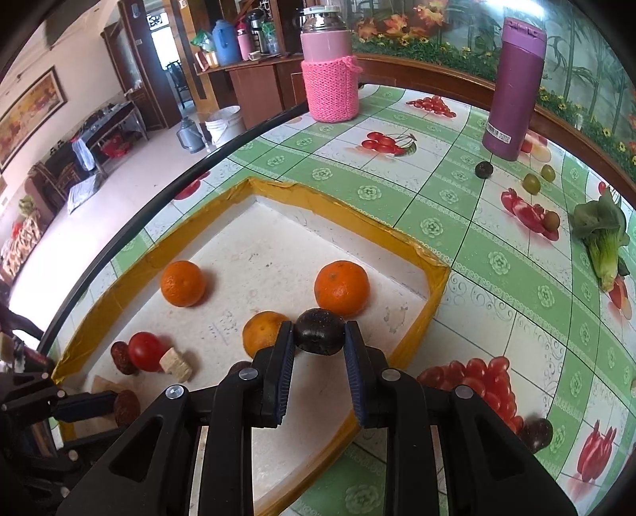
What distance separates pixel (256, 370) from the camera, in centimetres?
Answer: 7.9 cm
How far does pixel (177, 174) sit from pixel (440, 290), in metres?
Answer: 2.205 m
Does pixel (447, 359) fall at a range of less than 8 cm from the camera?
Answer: no
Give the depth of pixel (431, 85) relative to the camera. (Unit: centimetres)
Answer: 74.9 cm
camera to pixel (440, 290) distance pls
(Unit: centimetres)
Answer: 11.5 cm
